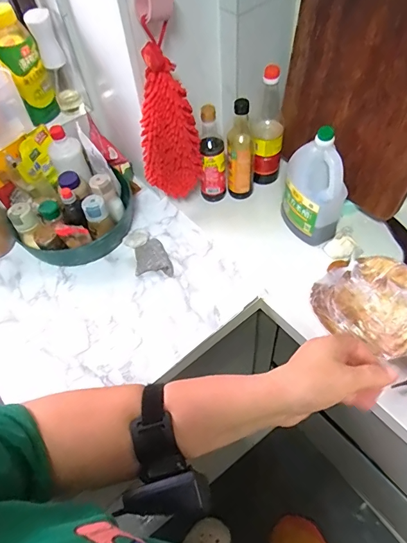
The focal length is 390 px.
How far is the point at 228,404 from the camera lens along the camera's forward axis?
34.6 cm

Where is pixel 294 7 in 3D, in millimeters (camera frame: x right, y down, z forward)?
(184, -535, 799)

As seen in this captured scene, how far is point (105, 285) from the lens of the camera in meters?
0.866

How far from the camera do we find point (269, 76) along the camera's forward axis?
2.595 ft

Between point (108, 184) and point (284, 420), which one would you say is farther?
point (108, 184)

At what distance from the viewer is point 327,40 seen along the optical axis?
29.56 inches

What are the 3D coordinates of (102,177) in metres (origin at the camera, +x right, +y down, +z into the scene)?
(-0.216, -0.201, 0.841)

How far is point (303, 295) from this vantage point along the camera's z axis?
0.825 m

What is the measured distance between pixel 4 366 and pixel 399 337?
0.740 m

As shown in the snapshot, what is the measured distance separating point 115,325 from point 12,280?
273mm

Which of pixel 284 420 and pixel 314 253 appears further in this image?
pixel 314 253

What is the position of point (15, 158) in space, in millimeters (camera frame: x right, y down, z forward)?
(-410, -246, 860)

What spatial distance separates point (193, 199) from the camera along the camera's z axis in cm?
97.0

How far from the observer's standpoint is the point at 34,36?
0.787 m

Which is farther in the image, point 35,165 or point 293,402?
point 35,165

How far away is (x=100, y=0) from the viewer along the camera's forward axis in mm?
819

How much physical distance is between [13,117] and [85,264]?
352 mm

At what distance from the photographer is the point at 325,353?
37.1 cm

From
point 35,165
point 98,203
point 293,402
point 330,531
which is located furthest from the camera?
point 330,531

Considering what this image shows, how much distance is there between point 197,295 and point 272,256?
192mm

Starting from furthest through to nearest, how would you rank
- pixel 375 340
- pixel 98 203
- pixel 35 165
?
pixel 35 165, pixel 98 203, pixel 375 340

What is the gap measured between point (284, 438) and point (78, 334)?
0.848 metres

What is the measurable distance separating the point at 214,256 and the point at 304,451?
0.815 meters
